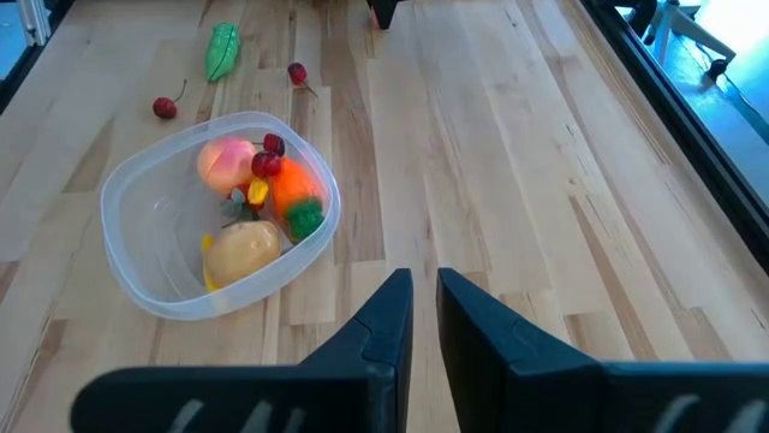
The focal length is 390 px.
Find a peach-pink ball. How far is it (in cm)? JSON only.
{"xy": [228, 152], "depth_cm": 33.4}
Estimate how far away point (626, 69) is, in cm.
48.3
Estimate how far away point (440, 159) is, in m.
0.395
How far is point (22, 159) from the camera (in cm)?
39.0
